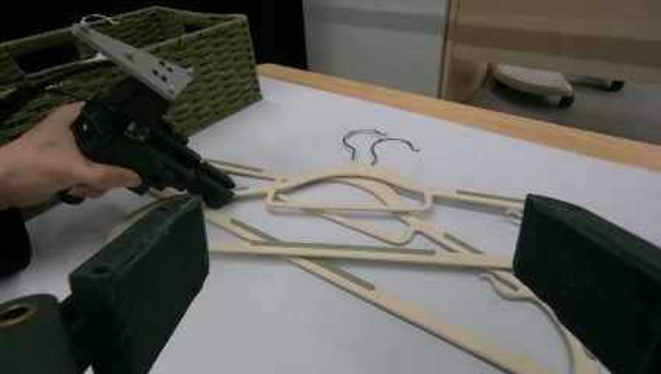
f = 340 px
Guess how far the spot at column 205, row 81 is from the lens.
around 44.9 centimeters
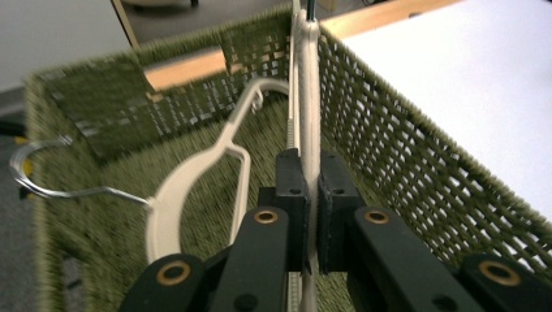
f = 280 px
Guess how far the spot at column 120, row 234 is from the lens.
around 26.9 centimeters
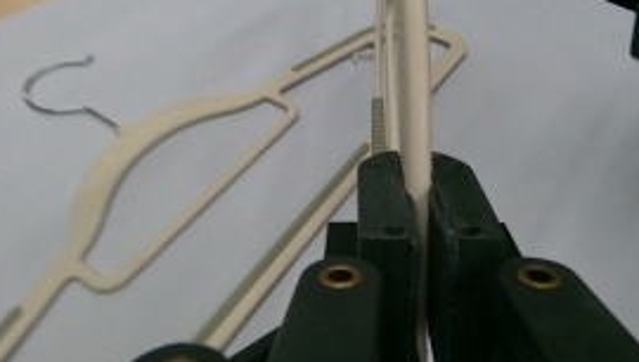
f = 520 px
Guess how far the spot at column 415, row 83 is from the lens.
around 8.9 centimeters
